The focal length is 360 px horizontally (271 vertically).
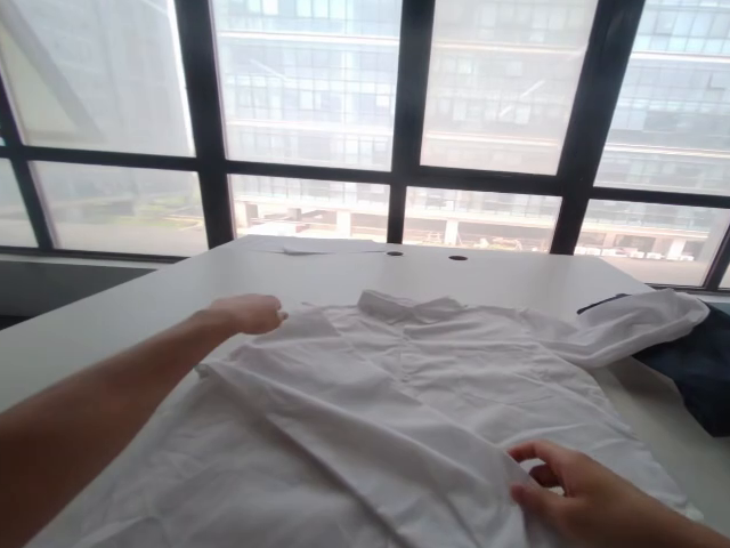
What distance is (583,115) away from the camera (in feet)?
4.370

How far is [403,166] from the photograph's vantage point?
1541mm

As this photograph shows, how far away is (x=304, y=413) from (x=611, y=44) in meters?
1.927

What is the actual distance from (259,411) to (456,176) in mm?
1435

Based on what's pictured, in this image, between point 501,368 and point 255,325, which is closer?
point 255,325

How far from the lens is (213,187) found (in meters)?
1.787

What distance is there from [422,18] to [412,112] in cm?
44.6

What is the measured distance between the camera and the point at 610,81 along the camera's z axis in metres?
1.260

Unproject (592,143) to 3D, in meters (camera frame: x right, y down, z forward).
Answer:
(0.988, -0.756, 1.371)

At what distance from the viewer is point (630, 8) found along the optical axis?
116.5 cm

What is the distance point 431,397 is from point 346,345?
0.174 meters

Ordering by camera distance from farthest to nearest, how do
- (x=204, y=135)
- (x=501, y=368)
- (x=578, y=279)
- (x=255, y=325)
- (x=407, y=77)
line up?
(x=204, y=135) > (x=407, y=77) > (x=578, y=279) > (x=501, y=368) > (x=255, y=325)

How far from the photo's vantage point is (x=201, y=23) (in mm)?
1357

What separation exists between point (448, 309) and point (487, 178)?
44.63 inches

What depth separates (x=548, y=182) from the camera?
4.865ft

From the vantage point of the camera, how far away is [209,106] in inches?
61.52

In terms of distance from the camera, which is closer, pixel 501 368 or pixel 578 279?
pixel 501 368

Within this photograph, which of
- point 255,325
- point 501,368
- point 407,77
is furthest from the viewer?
point 407,77

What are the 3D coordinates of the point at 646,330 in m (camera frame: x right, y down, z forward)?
(0.413, 0.113, 0.475)

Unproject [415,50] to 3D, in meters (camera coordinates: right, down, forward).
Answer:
(0.197, -1.175, 1.338)

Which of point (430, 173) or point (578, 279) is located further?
point (430, 173)

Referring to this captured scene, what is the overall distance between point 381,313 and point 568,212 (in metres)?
1.331

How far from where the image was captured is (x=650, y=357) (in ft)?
1.470
